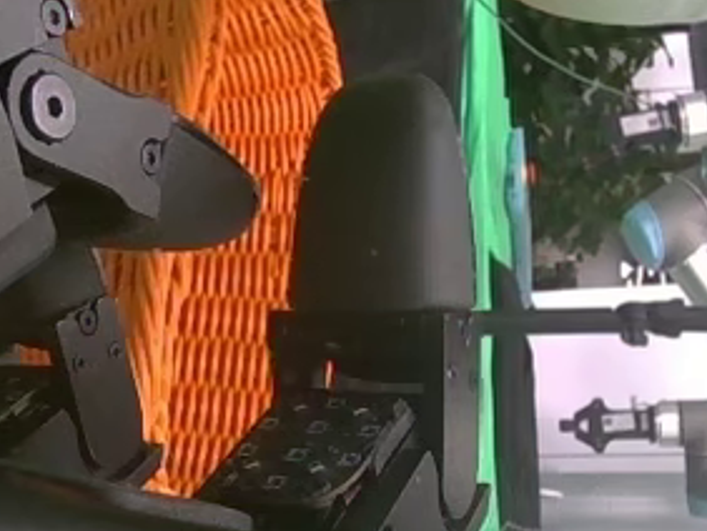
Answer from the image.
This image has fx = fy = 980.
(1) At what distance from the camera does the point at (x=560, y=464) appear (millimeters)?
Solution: approximately 1758 millimeters
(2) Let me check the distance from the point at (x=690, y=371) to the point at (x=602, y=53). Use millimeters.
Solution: approximately 3329 millimeters
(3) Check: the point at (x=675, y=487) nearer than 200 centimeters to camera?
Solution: yes
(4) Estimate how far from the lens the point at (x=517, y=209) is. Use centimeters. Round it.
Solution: approximately 171 centimeters
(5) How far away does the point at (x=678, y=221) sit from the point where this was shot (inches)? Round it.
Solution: approximately 65 inches
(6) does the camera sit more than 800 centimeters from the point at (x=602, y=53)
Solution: no
